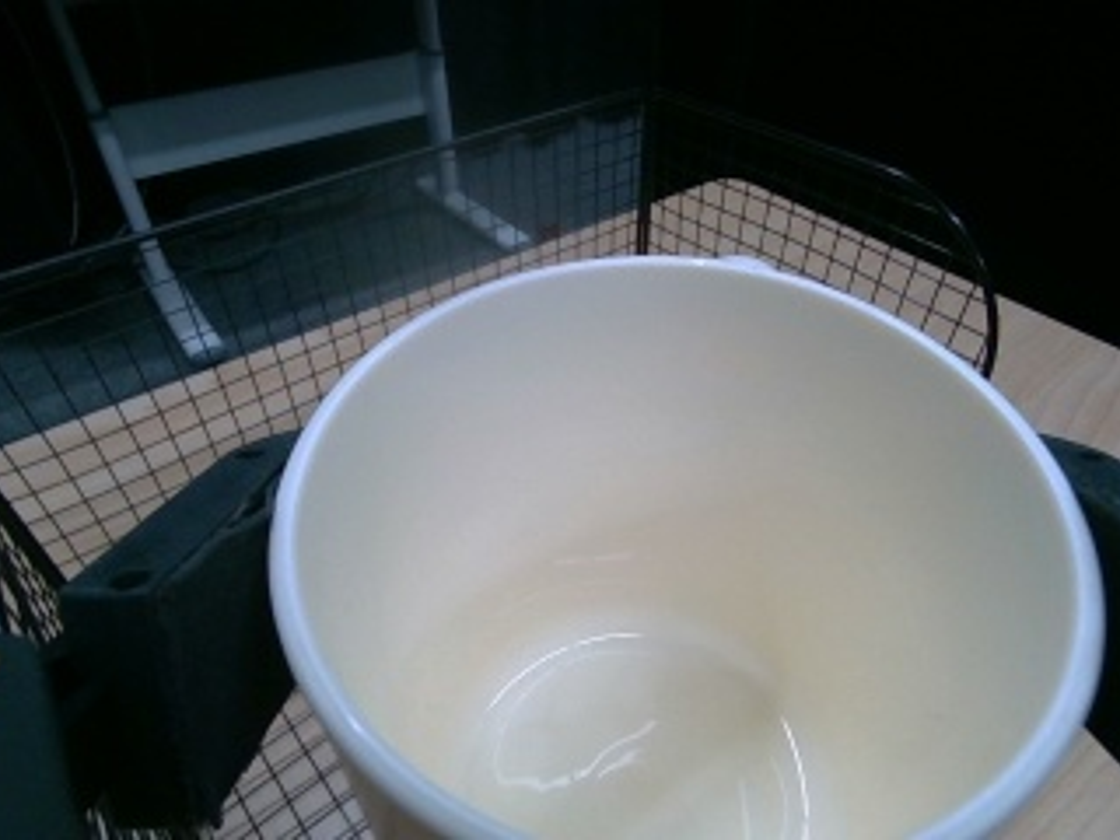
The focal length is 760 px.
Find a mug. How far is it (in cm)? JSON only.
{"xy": [677, 561], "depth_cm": 12.6}
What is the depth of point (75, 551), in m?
0.359
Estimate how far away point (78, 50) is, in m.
1.428
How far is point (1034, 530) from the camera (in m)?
0.078
